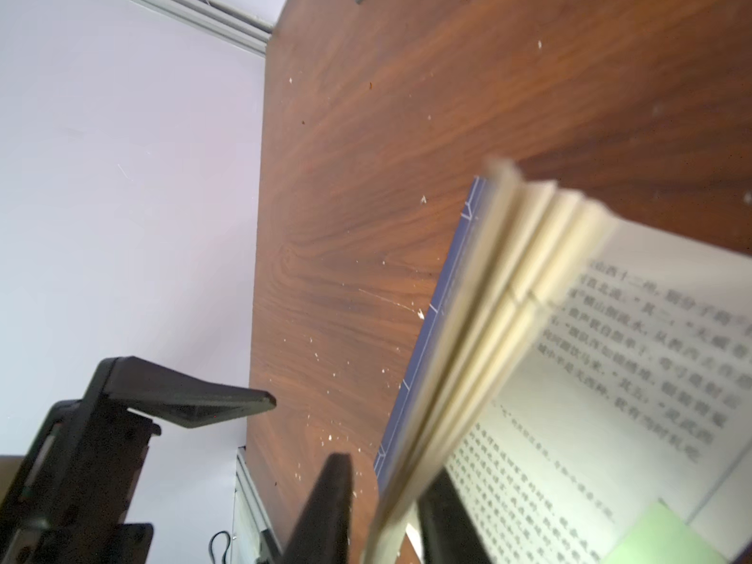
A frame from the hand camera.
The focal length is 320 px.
> A graduated filter darkens the photo progressively toward its top edge. Which of the exposed printed page or the green sticky note gets darkened more?
A. the exposed printed page B. the green sticky note
A.
> Viewed upside down, would the green sticky note look lower in the photo than the exposed printed page?
A. no B. yes
A.
